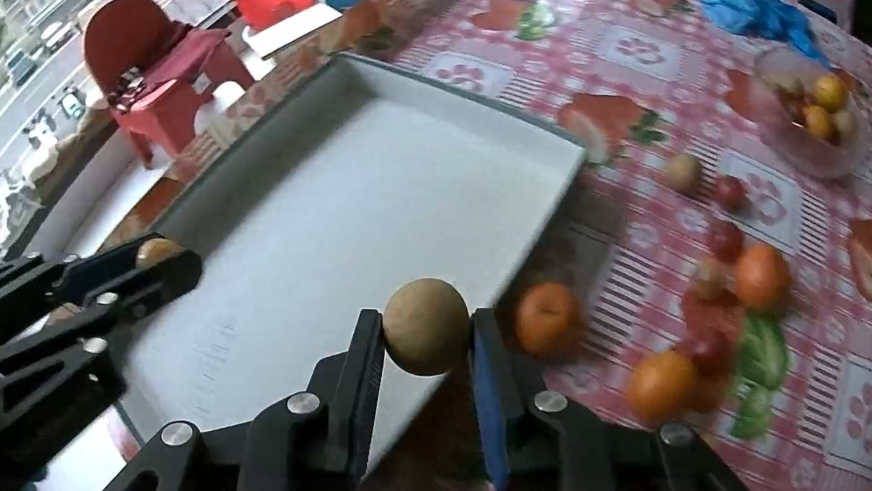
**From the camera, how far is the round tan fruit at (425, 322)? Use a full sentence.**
The round tan fruit at (425, 322) is at a depth of 11.0 cm.

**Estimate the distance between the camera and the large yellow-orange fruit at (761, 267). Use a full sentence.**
In camera coordinates, the large yellow-orange fruit at (761, 267) has a depth of 17.4 cm.

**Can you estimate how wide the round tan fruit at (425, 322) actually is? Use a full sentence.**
A gripper closing on the round tan fruit at (425, 322) needs an opening of about 2.3 cm.

